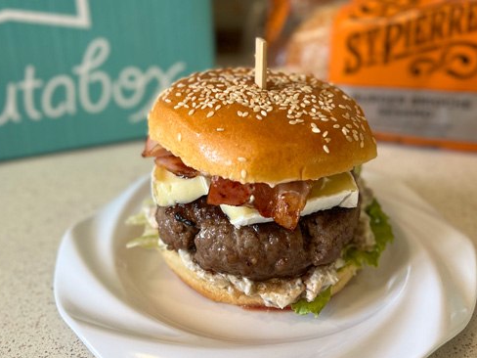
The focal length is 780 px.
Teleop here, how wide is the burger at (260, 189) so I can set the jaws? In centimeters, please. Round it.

Looks like 12 centimeters.

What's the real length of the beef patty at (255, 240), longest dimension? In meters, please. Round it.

Roughly 0.09 meters at its longest.

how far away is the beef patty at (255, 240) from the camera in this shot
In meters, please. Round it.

I'd estimate 0.36 meters.

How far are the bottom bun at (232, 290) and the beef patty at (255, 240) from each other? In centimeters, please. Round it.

About 3 centimeters, straight-line.

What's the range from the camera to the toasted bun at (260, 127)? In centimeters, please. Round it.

Estimated at 35 centimeters.

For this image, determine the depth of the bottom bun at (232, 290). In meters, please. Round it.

It's roughly 0.37 meters from the lens.

